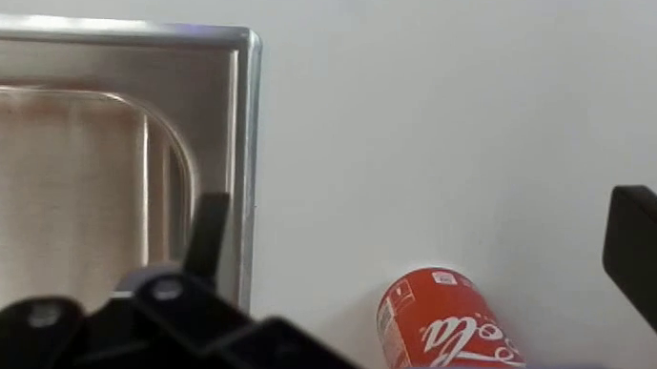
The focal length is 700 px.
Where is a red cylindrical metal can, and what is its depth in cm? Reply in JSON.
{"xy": [437, 325], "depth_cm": 30.6}
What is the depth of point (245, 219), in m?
0.353
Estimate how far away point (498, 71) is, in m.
0.338
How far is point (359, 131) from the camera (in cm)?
34.4
